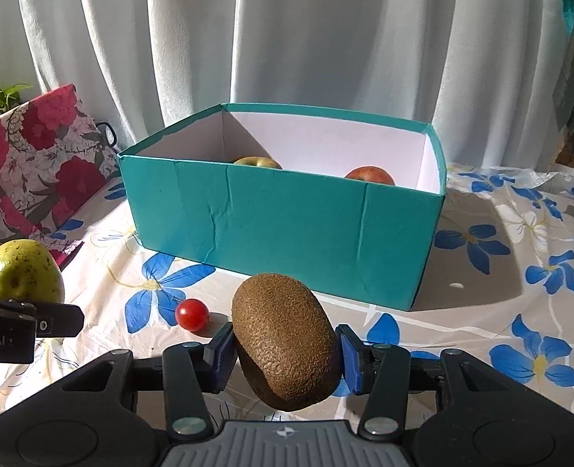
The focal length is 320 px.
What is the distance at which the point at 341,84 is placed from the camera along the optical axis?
492mm

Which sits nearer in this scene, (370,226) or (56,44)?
(370,226)

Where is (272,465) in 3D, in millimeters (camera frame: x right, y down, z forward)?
(-2, 39, 44)

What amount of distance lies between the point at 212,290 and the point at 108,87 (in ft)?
1.521

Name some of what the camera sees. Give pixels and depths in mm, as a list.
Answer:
- cherry tomato [192,315]: 236 mm
- kiwi [286,343]: 111 mm

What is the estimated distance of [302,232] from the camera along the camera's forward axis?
0.249 meters

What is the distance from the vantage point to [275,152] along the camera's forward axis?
0.449 m

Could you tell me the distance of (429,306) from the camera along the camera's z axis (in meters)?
0.262

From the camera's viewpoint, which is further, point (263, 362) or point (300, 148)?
point (300, 148)

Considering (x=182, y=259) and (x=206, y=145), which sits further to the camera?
(x=206, y=145)

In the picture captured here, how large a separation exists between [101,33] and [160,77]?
151 millimetres

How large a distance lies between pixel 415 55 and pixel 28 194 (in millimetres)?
615

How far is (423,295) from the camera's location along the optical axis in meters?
0.273

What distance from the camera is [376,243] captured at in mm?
232

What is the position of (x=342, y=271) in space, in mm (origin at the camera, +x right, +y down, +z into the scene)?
(44, 30, 258)

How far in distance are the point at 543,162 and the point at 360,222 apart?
543 mm

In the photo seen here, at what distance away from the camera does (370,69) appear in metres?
0.472

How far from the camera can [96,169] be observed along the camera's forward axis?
17.90 inches
